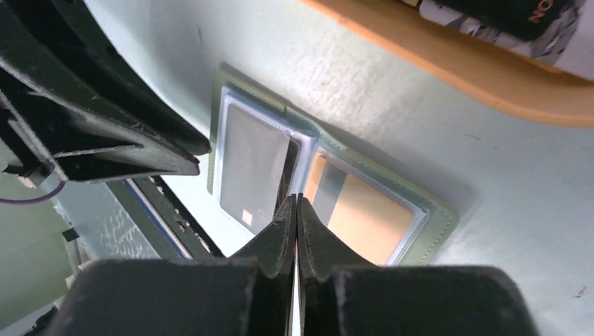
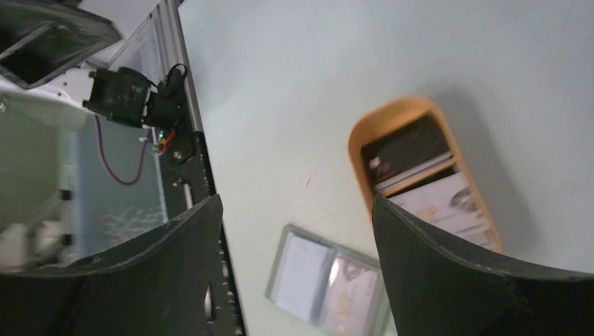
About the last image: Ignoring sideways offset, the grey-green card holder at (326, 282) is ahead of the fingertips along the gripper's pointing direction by 4.0 cm.
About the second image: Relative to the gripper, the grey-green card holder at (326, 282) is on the right.
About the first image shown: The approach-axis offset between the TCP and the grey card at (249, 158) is 4.4 cm.
